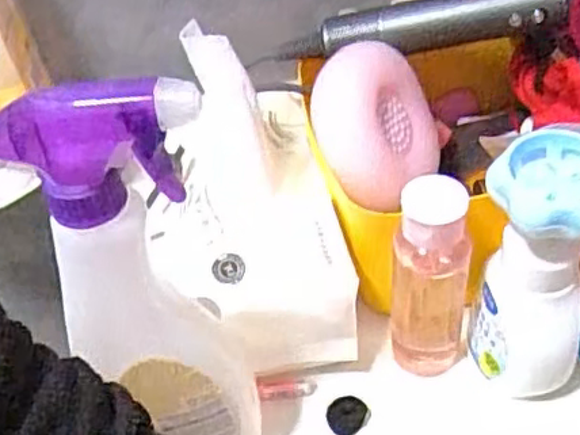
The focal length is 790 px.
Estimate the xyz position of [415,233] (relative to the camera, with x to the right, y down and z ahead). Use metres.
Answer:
(0.072, 0.009, 0.450)

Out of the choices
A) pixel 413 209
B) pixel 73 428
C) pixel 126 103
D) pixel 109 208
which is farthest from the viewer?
pixel 413 209

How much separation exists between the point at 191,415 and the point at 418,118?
264mm

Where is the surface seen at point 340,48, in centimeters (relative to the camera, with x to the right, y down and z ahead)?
(3.6, -12.0, 55.7)

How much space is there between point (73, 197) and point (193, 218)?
8.57 inches

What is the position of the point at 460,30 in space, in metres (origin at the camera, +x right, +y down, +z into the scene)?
(0.125, -0.137, 0.575)

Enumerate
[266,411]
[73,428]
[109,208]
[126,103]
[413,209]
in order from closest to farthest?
1. [73,428]
2. [126,103]
3. [109,208]
4. [413,209]
5. [266,411]

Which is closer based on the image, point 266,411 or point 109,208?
point 109,208

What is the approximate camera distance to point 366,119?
55.1 centimetres

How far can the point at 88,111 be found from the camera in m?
0.297

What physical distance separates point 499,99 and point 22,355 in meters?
0.512

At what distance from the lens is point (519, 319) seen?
1.605 feet

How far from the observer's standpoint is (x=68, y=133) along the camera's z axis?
30.1 cm

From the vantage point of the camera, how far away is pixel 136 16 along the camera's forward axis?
0.606 m

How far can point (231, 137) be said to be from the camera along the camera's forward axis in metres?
0.534

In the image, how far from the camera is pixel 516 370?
1.700 ft

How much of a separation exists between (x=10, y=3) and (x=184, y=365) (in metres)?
0.325

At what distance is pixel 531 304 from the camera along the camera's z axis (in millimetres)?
478

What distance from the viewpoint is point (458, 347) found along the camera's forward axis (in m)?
0.550

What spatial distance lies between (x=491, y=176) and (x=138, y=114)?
0.700ft

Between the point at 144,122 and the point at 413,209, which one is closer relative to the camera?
the point at 144,122

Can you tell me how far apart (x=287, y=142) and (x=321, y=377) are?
17.2cm

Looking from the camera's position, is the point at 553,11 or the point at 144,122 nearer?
the point at 144,122
